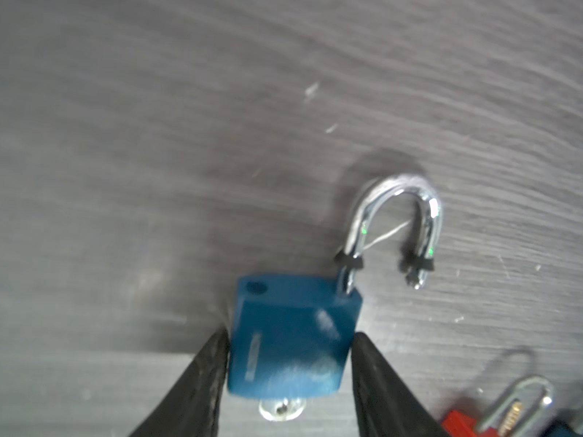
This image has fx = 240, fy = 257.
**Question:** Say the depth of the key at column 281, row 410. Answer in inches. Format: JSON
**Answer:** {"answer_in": 4.2}

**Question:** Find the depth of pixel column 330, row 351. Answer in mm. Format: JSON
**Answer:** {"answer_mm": 86}

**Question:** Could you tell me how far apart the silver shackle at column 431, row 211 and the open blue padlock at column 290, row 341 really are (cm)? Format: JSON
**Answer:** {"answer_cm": 6.7}

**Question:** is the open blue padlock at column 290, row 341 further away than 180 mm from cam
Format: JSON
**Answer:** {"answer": false}

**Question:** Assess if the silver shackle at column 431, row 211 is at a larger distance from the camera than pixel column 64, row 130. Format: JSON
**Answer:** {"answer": true}

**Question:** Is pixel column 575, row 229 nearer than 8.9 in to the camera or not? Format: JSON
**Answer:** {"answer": true}

